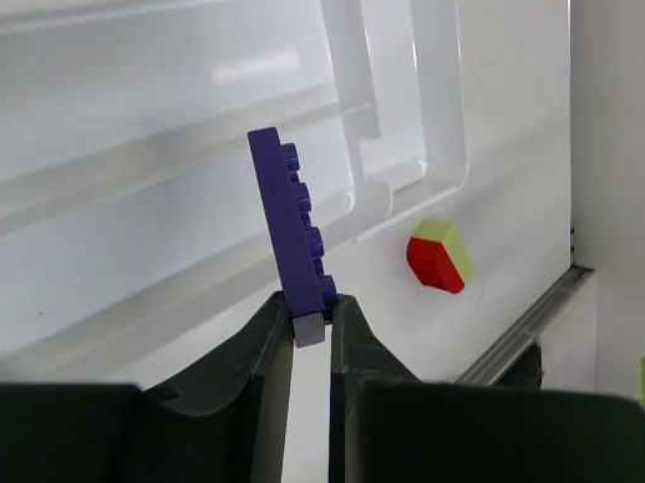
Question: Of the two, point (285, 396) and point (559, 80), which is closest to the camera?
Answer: point (285, 396)

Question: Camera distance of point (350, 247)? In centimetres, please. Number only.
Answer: 38.4

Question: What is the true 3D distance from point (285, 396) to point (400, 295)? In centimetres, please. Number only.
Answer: 31.4

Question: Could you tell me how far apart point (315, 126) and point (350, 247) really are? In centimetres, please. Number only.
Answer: 10.0

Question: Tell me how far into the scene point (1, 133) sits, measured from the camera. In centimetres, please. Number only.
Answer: 21.7

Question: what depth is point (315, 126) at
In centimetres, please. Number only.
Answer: 33.6

